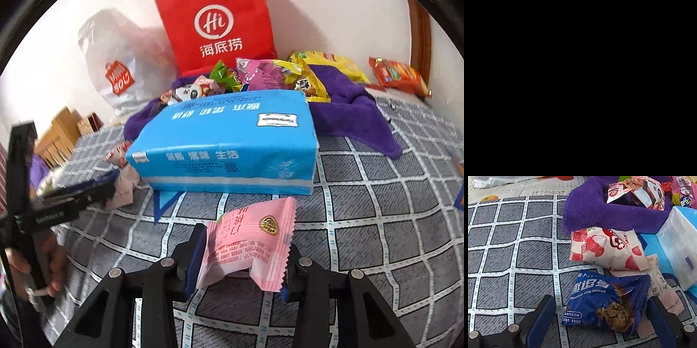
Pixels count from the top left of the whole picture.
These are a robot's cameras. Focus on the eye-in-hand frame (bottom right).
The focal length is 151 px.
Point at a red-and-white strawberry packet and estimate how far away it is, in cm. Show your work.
Pixel: (606, 249)
Edge pixels: (571, 245), (644, 251)
Apparent span = sqrt((644 - 571)**2 + (251 - 245)**2) = 73 px
Physical span ~ 6.9 cm
Depth = focal length * physical span / apparent span = 151 * 6.9 / 73 = 14.3 cm
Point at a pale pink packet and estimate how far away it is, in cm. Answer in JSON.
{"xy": [665, 292], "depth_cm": 12.0}
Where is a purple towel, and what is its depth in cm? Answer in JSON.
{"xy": [616, 211], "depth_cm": 15.8}
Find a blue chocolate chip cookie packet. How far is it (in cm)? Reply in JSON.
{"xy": [606, 304], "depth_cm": 10.6}
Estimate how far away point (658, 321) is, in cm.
8.8
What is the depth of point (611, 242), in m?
0.14
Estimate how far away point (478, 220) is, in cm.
15.4
